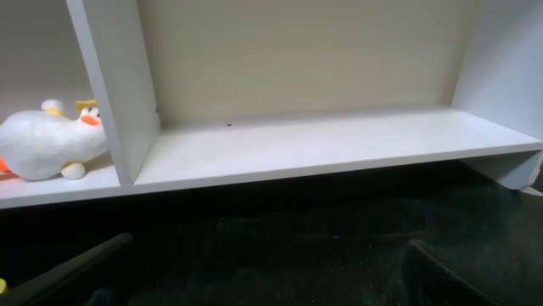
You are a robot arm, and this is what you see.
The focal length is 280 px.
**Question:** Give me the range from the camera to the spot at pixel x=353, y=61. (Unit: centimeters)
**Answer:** ~47.1 cm

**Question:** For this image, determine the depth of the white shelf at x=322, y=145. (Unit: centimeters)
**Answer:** ~37.4 cm

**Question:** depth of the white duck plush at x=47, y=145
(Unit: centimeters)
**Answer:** ~28.4 cm

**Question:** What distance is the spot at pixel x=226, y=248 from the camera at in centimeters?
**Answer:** ~33.4 cm

